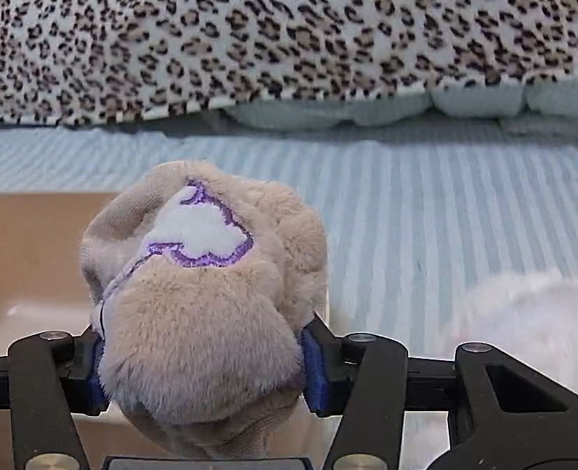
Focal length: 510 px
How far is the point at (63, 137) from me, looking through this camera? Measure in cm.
About 72.5 centimeters.
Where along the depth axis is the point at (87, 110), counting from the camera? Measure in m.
About 0.735 meters.
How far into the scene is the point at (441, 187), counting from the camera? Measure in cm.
About 59.1 centimeters.
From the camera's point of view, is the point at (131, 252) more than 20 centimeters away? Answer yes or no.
No.
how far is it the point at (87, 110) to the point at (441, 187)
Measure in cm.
About 52.2 centimeters.
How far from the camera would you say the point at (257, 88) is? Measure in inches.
About 26.9 inches.
